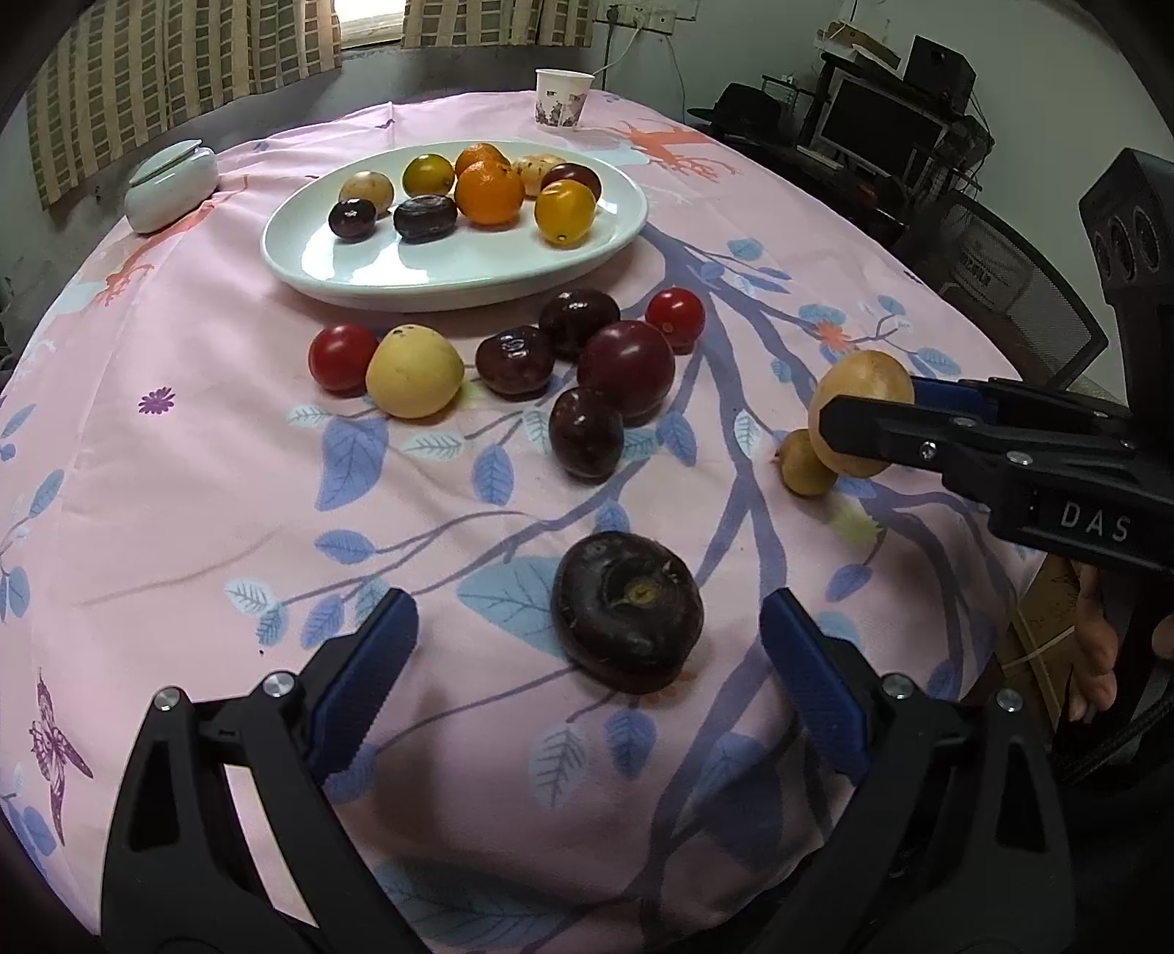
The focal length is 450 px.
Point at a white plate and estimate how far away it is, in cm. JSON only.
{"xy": [385, 266], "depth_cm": 22.9}
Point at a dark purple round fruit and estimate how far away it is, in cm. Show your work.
Location: (515, 362)
Edges: (479, 373), (553, 352)
Apparent size = √((553 − 479)² + (373 − 352)²) = 77 px
Physical size ≈ 3.2 cm
Depth = focal length × physical size ÷ apparent size = 450 × 3.2 ÷ 77 = 18.7 cm
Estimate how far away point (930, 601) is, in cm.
12.7
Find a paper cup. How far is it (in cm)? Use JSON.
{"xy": [560, 87], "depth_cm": 39.4}
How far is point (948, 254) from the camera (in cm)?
87.1
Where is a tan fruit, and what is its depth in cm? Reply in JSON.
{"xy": [805, 475], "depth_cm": 16.6}
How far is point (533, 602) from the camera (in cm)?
13.7
